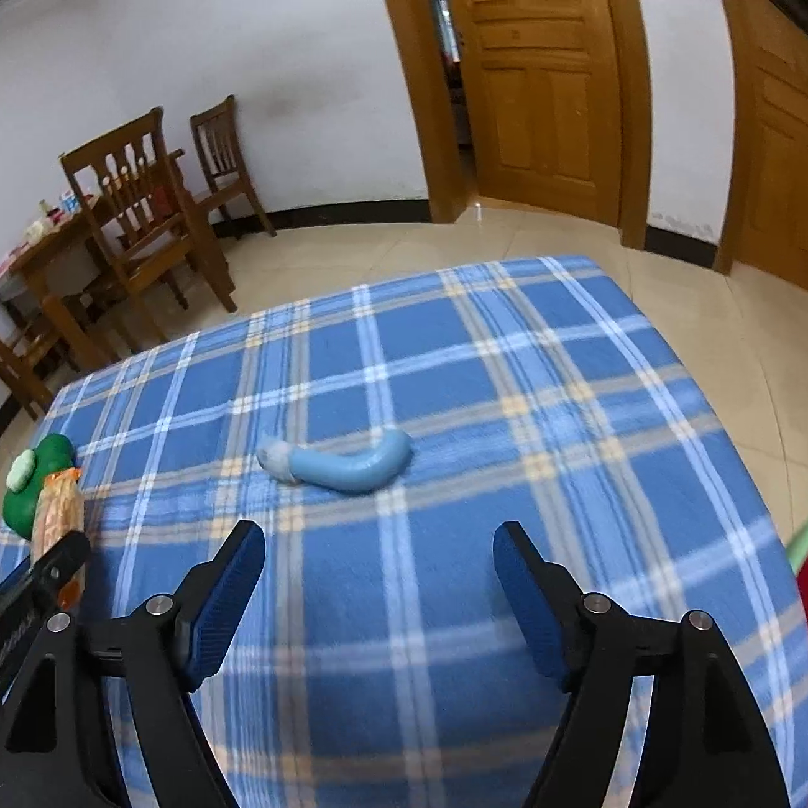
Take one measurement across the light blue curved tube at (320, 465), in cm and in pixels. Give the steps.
Physical size ≈ 7.0 cm
Edge pixels: (266, 472), (412, 456)
Size in pixels = sqrt((412 - 266)^2 + (472 - 456)^2) = 147 px
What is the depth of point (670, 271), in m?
1.118
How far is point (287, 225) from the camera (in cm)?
201.8
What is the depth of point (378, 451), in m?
0.169
